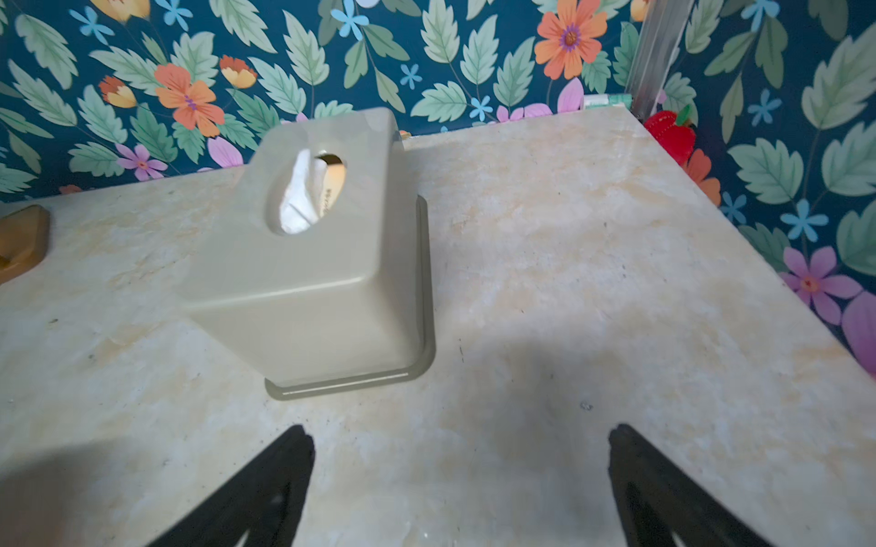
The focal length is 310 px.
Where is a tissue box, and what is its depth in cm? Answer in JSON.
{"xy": [322, 284], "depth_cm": 15.3}
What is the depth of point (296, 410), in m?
0.214
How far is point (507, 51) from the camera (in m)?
0.385
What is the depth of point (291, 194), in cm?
19.8
